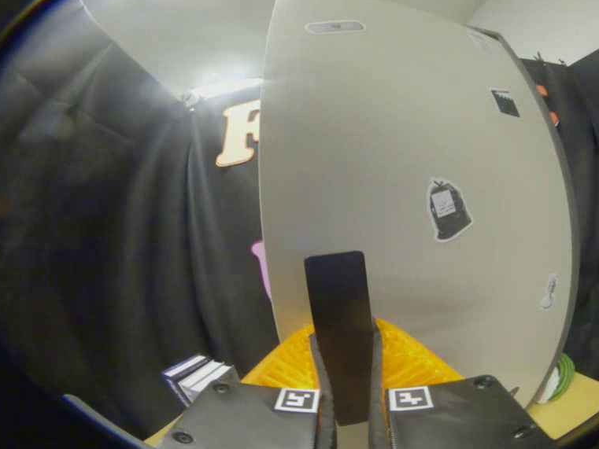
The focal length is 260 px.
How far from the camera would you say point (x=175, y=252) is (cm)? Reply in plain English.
The camera sees point (x=175, y=252) at a depth of 85.2 cm.

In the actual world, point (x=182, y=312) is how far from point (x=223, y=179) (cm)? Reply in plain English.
Between point (x=182, y=312) and point (x=223, y=179), the distance is 56.4 cm.

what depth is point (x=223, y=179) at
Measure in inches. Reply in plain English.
From the lens, point (x=223, y=179) is about 35.6 in away.

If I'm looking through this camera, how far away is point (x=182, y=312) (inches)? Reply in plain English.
From the lens, point (x=182, y=312) is about 31.7 in away.

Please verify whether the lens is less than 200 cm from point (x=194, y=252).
Yes

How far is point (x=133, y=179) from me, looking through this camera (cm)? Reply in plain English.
Along the camera's viewing axis, point (x=133, y=179) is 68.1 cm out.

